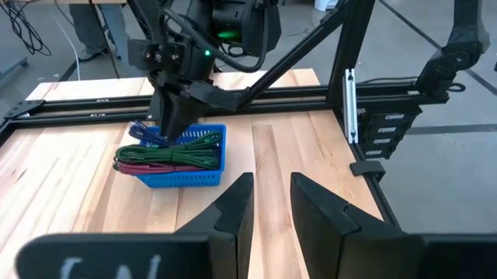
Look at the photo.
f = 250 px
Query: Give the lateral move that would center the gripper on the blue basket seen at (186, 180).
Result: Left: 4.7 inches
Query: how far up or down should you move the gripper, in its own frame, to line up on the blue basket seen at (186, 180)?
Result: Down: 5.9 inches
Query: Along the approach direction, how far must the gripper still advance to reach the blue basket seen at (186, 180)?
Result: 11.0 inches
